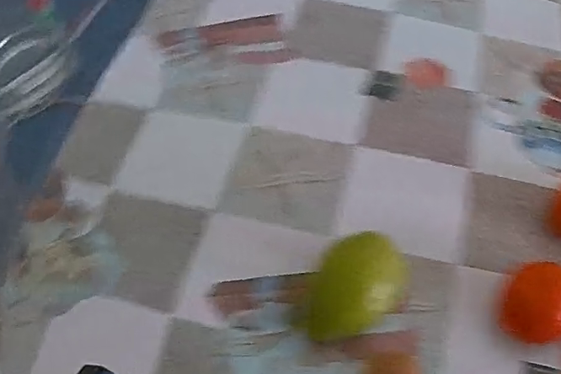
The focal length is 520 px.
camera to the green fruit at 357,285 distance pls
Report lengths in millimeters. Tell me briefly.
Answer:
The green fruit at 357,285 is at a depth of 222 millimeters.
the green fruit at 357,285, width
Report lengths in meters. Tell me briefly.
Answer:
Edge to edge, the green fruit at 357,285 spans 0.052 meters.
